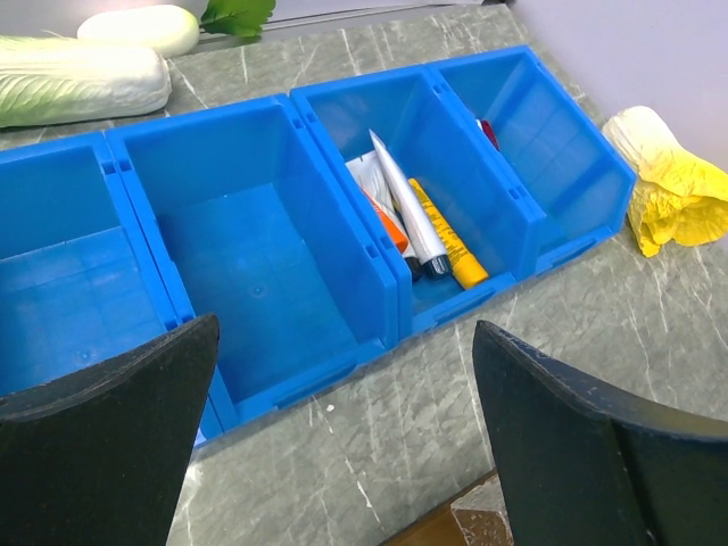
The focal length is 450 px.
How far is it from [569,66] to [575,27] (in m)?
0.06

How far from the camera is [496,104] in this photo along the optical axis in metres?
0.57

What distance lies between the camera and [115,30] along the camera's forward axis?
0.49 m

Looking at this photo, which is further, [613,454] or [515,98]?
[515,98]

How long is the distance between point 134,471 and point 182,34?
0.56 m

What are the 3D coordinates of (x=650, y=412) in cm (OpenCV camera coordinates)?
(4.9, 2.3, 7.6)

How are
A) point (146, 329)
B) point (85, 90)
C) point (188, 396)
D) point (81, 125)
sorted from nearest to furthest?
point (188, 396) → point (146, 329) → point (85, 90) → point (81, 125)

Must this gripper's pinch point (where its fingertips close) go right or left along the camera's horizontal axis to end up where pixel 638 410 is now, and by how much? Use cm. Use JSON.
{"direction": "right", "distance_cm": 5.4}

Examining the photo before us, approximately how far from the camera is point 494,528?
0.35 meters

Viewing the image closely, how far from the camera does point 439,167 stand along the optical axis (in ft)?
1.57

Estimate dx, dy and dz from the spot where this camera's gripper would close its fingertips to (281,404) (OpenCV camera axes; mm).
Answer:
(-57, 82, 196)

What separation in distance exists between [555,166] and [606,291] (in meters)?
0.16

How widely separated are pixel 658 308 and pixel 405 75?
0.41 m

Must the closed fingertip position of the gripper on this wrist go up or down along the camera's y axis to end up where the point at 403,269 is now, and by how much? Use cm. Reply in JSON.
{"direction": "up", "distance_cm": 2.3}

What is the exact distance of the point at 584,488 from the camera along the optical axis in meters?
0.07

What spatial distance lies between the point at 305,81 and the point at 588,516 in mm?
578

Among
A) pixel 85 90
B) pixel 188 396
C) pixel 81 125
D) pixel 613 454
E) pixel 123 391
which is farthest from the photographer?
pixel 81 125

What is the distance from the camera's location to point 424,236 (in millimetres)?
450

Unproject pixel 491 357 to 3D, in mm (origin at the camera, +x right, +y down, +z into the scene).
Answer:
(37, 23, 126)

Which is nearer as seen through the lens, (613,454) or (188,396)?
(613,454)

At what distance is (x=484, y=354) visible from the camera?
0.13 m

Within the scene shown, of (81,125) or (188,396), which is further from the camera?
(81,125)

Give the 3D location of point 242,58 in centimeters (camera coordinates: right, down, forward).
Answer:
(-15.0, -27.2, 55.4)

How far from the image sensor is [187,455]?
12.5 centimetres

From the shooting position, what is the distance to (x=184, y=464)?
123mm

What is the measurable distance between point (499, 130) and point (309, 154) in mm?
321

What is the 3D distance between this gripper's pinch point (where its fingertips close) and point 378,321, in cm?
21.8
